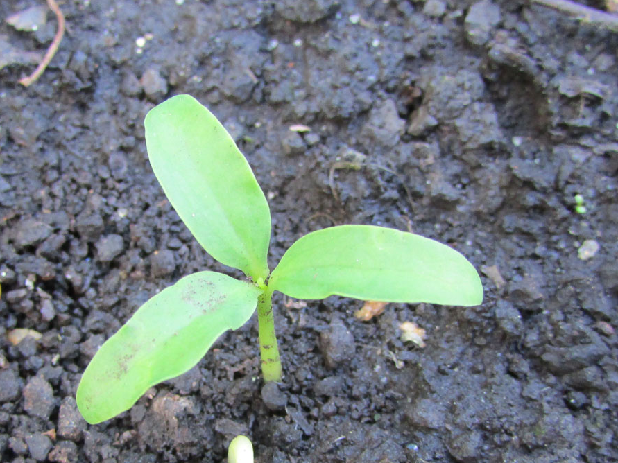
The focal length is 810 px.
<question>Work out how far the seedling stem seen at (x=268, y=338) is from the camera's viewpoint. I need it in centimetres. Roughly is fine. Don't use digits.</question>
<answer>twelve centimetres</answer>
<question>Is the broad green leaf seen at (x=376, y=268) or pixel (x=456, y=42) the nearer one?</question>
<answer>the broad green leaf seen at (x=376, y=268)</answer>
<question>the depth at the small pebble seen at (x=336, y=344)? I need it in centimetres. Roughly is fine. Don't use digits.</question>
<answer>thirteen centimetres</answer>
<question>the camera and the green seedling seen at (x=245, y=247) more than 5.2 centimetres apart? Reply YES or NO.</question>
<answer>YES</answer>
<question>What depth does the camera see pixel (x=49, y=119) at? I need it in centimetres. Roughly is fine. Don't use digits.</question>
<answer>fifteen centimetres</answer>
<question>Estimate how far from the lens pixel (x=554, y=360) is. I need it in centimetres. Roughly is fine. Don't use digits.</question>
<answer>twelve centimetres</answer>
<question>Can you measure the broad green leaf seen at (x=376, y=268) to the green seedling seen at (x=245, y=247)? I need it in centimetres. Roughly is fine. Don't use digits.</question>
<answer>two centimetres</answer>
